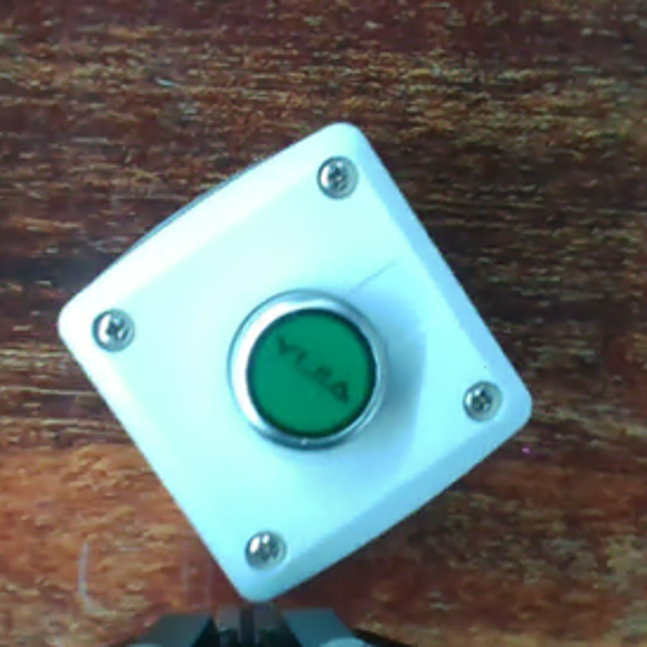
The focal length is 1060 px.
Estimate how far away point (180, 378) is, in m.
0.203
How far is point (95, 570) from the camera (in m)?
0.279
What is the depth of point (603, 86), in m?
0.282
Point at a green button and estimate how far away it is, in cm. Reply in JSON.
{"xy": [312, 367], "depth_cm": 19.4}
